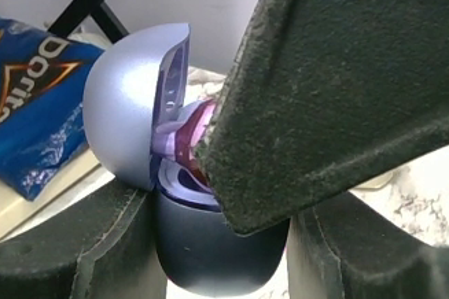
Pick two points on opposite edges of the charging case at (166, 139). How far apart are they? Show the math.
True size ≈ 5.4 cm
Edge pixels: (117, 42), (243, 292)
Size in the image = √((243 - 117)² + (292 - 42)²) = 280 px
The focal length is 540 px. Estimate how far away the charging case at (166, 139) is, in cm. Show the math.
Depth = focal length · true size / size in the image = 540 · 5.4 / 280 = 10.4 cm
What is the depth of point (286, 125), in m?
0.069
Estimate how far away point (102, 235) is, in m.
0.078
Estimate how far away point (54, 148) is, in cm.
49.9
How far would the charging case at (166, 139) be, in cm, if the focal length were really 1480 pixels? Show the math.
Depth = focal length · true size / size in the image = 1480 · 5.4 / 280 = 28.5 cm
